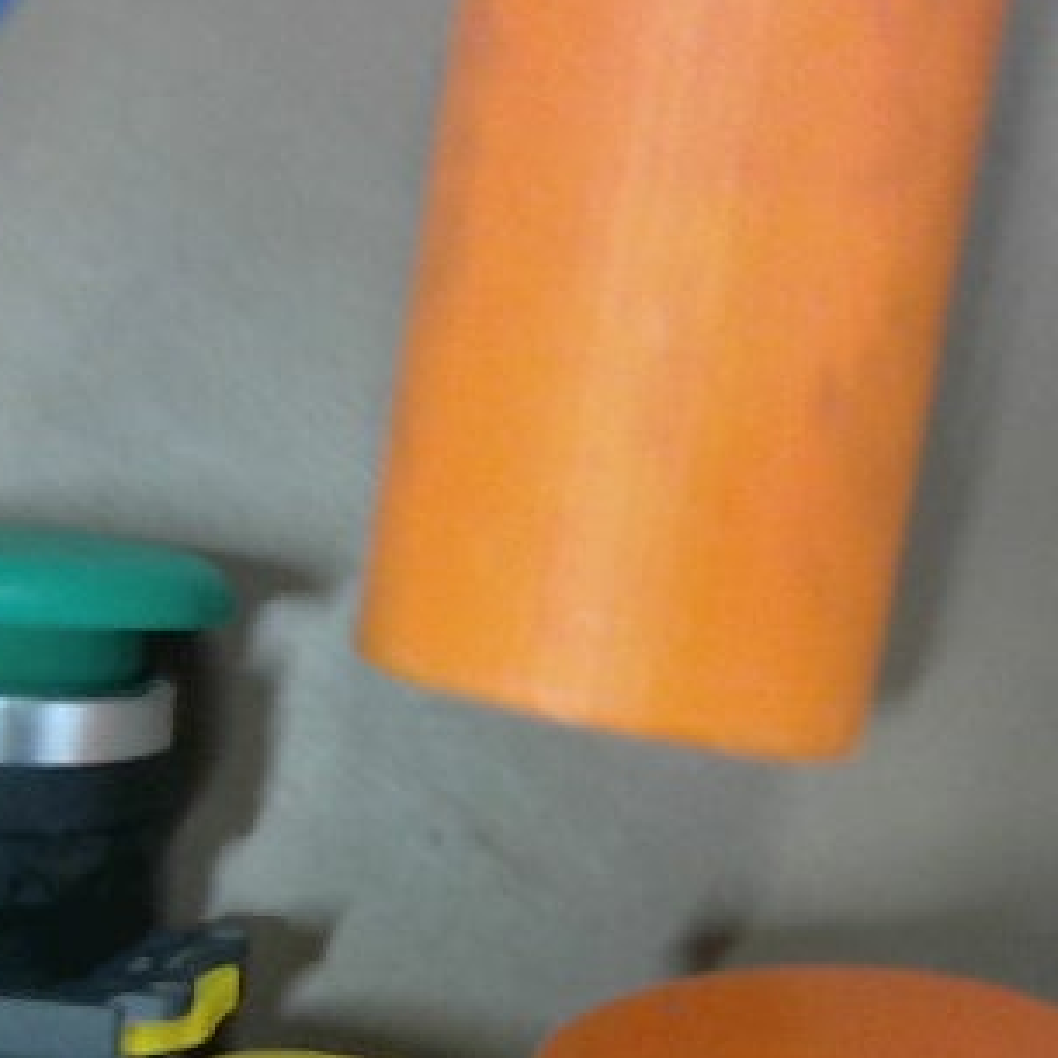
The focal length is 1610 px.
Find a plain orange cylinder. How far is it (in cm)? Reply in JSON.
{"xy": [712, 119], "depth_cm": 11.6}
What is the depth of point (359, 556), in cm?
16.4
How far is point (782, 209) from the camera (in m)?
0.12
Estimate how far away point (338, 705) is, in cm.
16.5
